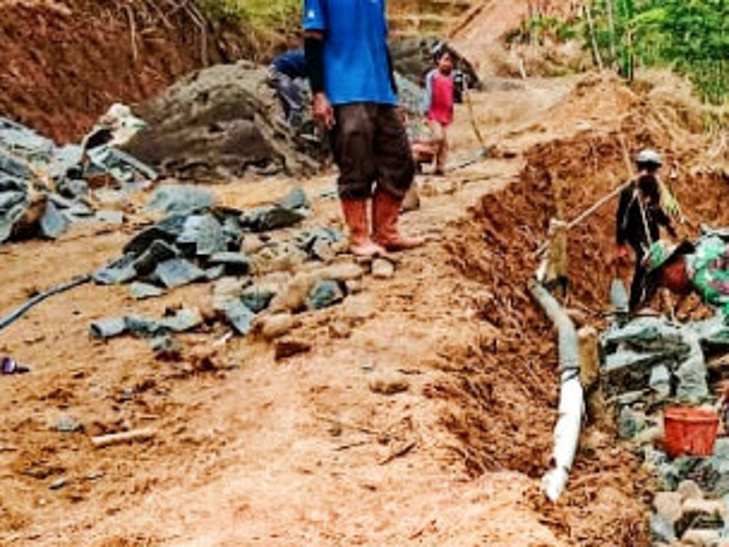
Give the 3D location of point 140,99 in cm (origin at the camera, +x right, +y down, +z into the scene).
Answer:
(-238, -184, 1337)

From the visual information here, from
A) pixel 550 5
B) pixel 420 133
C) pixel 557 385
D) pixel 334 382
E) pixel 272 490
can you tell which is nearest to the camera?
pixel 272 490

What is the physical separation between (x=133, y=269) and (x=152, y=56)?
25.5 ft

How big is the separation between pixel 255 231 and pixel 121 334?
163 cm

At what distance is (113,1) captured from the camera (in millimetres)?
13878

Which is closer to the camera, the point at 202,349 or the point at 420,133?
the point at 202,349

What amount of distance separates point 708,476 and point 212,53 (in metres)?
11.4

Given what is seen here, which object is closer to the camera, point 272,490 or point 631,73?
point 272,490

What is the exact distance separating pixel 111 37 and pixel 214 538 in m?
10.6

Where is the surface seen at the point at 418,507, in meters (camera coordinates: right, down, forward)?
(0.17, 0.72, 3.64)

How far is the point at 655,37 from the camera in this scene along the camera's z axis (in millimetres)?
14319

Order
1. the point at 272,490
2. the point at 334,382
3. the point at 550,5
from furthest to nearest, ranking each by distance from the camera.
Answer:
the point at 550,5, the point at 334,382, the point at 272,490

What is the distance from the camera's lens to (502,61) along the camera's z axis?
18993 millimetres

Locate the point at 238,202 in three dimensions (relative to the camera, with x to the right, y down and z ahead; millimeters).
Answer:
(-890, -495, 8788)

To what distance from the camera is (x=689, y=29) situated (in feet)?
45.2

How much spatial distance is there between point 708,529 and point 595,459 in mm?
610

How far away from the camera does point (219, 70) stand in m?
11.7

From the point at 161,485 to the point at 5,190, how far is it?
5.34 metres

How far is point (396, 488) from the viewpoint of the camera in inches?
151

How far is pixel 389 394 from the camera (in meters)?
4.61

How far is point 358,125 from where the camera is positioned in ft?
19.8

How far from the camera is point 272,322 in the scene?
5.41m
